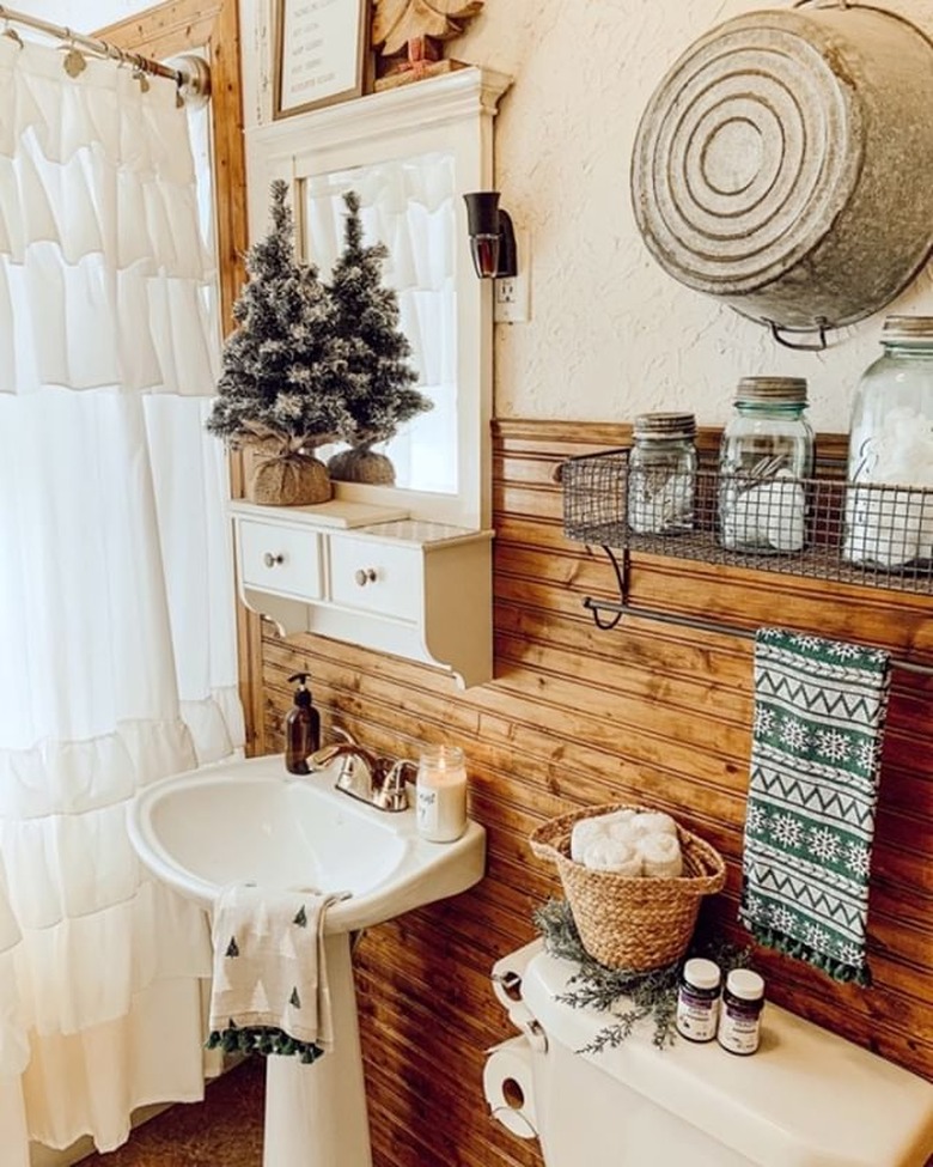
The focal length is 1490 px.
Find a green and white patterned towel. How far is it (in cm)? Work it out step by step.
Pixel: (813, 798)
Opposite edges: (811, 964), (818, 638)
Size in the image = sqrt((818 - 811)^2 + (964 - 638)^2) = 326 px
Real size: about 39.7 cm
Distance from the camera = focal length * real size / size in the image = 1490 * 39.7 / 326 = 181.5 cm
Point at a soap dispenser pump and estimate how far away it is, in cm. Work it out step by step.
Pixel: (300, 728)
Opposite edges: (299, 773), (304, 673)
Size in the image = sqrt((304 - 299)^2 + (773 - 673)^2) = 100 px
Real size: about 17.4 cm
Distance from the camera = focal length * real size / size in the image = 1490 * 17.4 / 100 = 259.3 cm
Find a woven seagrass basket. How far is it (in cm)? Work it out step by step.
Pixel: (630, 901)
Opposite edges: (532, 849), (695, 925)
Size in the image = sqrt((695 - 532)^2 + (925 - 849)^2) = 180 px
Real size: about 23.4 cm
Distance from the camera = focal length * real size / size in the image = 1490 * 23.4 / 180 = 193.7 cm
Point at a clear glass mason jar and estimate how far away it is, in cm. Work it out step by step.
Pixel: (766, 467)
Opposite edges: (758, 554), (773, 377)
Size in the image = sqrt((773 - 758)^2 + (554 - 377)^2) = 178 px
Real size: about 21.3 cm
Distance from the camera = focal length * real size / size in the image = 1490 * 21.3 / 178 = 178.3 cm
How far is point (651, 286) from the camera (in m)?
2.005
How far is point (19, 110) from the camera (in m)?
2.281
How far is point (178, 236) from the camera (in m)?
2.524
